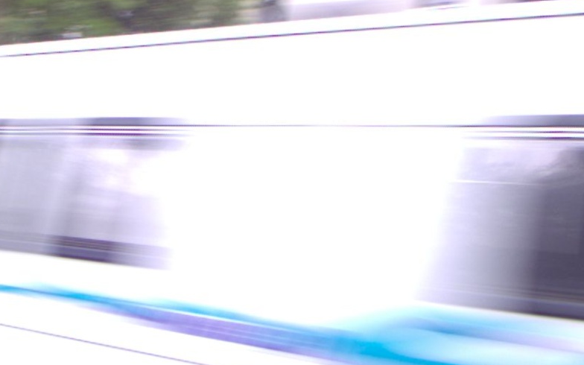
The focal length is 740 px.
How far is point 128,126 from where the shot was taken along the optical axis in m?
2.69

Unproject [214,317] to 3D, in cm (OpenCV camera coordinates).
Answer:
(-25, 41, 230)

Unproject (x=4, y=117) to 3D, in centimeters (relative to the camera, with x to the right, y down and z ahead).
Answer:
(-119, -26, 300)

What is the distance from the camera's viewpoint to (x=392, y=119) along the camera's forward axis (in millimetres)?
2294

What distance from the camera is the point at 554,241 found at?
3697mm

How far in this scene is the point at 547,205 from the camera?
11.4 ft

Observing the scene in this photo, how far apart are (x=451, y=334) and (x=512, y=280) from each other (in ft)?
6.18

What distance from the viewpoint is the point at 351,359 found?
207 cm

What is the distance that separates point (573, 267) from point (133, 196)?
2.18 meters

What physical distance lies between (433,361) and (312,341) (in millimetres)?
363

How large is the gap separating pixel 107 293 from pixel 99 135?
1.93ft

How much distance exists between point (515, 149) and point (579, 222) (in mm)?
1746

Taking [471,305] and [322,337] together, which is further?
[322,337]

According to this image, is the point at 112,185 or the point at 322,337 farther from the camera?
the point at 112,185

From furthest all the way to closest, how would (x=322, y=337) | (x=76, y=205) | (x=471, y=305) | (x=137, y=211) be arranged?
(x=76, y=205), (x=137, y=211), (x=322, y=337), (x=471, y=305)

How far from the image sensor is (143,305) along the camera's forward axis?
2.42 metres

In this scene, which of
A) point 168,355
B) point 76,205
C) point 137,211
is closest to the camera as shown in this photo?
point 168,355

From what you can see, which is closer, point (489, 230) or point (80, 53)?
point (489, 230)

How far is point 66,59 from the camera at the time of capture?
9.81 feet

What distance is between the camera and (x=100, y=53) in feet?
9.56

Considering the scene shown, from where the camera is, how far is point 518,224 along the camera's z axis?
367 cm

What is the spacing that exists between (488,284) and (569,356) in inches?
11.0

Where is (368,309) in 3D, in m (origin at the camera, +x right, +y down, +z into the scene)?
(0.22, 0.35, 2.13)
